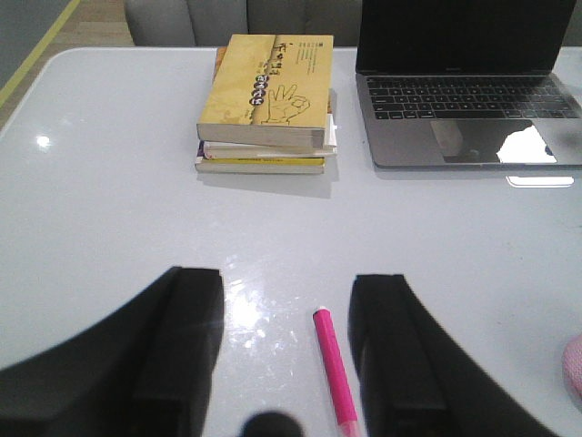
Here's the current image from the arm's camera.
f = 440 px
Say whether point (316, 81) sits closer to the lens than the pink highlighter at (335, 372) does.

nope

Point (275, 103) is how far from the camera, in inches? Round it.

21 in

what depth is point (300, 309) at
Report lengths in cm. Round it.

41 cm

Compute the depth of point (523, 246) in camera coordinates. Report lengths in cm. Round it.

47 cm

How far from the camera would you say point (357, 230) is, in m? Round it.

0.48 m

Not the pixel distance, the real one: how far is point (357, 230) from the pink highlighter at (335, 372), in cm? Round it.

16 cm

